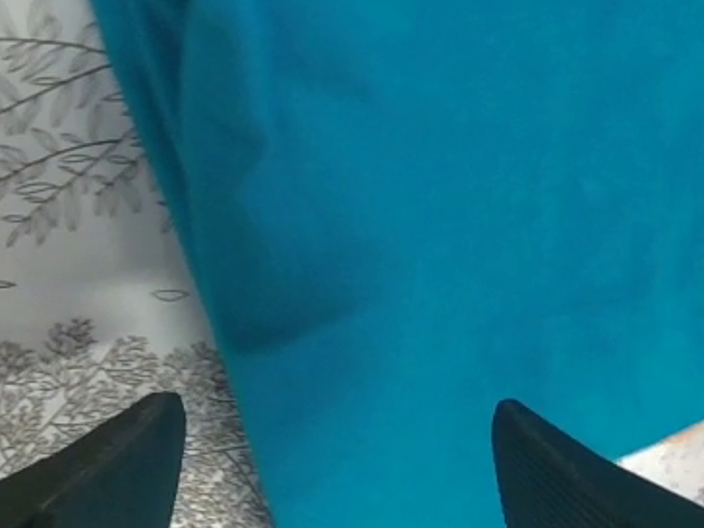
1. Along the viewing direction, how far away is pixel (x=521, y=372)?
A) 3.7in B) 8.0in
B
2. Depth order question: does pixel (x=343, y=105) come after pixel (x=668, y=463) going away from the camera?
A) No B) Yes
A
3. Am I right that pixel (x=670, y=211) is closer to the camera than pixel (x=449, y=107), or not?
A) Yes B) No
B
